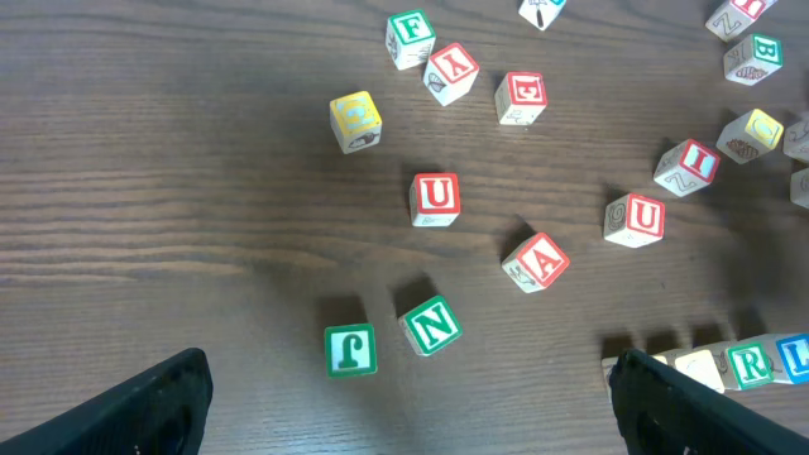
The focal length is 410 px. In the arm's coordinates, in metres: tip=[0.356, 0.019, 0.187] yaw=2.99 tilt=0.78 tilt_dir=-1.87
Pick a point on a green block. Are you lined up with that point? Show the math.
Green block: pixel (349, 339)
Going straight down, the gripper lands at: (365, 366)
Error right in the image ≈ -0.010 m
Error up in the image ≈ 0.016 m
Image right, in the arm's axes = (cos(yaw), sin(yaw)) = (cos(2.99), sin(2.99)) = (-0.989, 0.151)
Image up, in the arm's axes = (-sin(yaw), cos(yaw)) = (-0.151, -0.989)
Move = error right × image right + error up × image up = -0.010 × (-0.989, 0.151) + 0.016 × (-0.151, -0.989) = (0.007, -0.017) m
Goal = tip + move = (0.356, 0.019) + (0.007, -0.017) = (0.363, 0.002) m
Distance to move = √(0.007² + (-0.017)²) = 0.018 m
Lined up (within 0.02 m)? 0.018 < 0.02, so yes
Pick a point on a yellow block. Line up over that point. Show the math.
Yellow block: pixel (762, 128)
Going straight down, the gripper lands at: (365, 366)
Error right in the image ≈ 0.330 m
Error up in the image ≈ 0.193 m
Image right, in the arm's axes = (cos(yaw), sin(yaw)) = (cos(2.99), sin(2.99)) = (-0.989, 0.151)
Image up, in the arm's axes = (-sin(yaw), cos(yaw)) = (-0.151, -0.989)
Move = error right × image right + error up × image up = 0.330 × (-0.989, 0.151) + 0.193 × (-0.151, -0.989) = (-0.356, -0.141) m
Goal = tip + move = (0.356, 0.019) + (-0.356, -0.141) = (0.000, -0.122) m
Distance to move = √((-0.356)² + (-0.141)²) = 0.383 m
Already lined up (within 0.02 m)? 0.383 ≥ 0.02, so no
